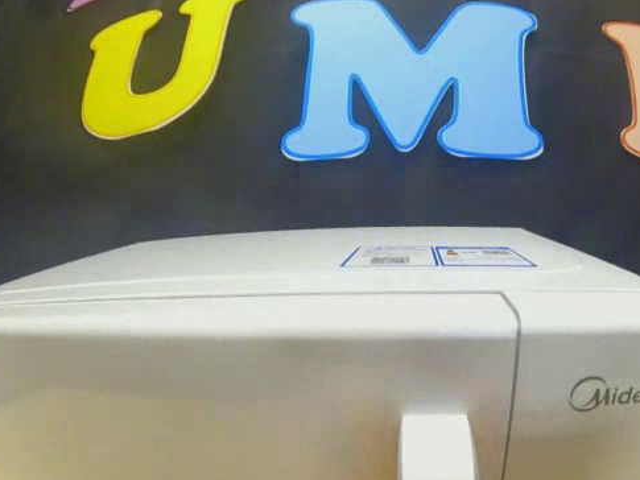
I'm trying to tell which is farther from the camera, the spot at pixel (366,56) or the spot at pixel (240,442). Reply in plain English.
Farther: the spot at pixel (366,56)

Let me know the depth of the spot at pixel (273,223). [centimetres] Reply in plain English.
Its depth is about 58.2 cm.

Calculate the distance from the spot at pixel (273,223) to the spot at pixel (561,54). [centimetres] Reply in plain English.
The distance is about 47.9 cm.

